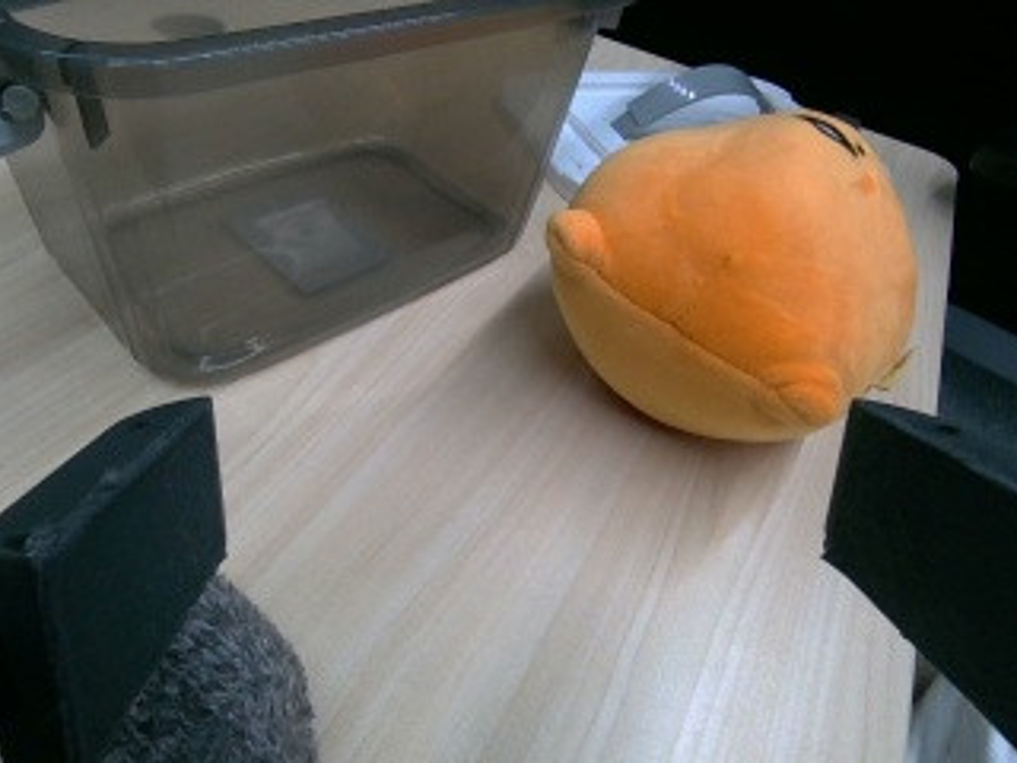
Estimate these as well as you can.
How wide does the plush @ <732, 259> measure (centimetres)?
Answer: In reality, the plush @ <732, 259> is 12.4 centimetres wide.
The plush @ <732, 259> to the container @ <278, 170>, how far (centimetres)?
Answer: A string stretched from the plush @ <732, 259> to the container @ <278, 170> would measure 14.2 centimetres.
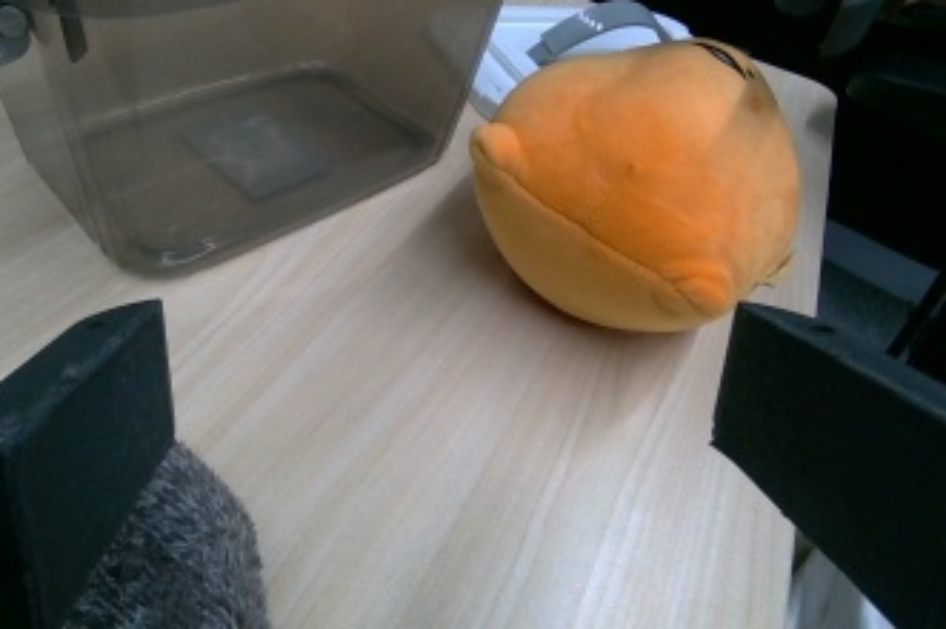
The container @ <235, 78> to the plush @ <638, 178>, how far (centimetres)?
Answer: A string stretched from the container @ <235, 78> to the plush @ <638, 178> would measure 14.3 centimetres.
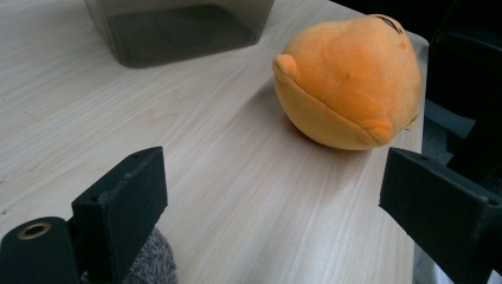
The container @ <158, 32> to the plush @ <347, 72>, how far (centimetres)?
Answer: A string stretched from the container @ <158, 32> to the plush @ <347, 72> would measure 20.2 centimetres.
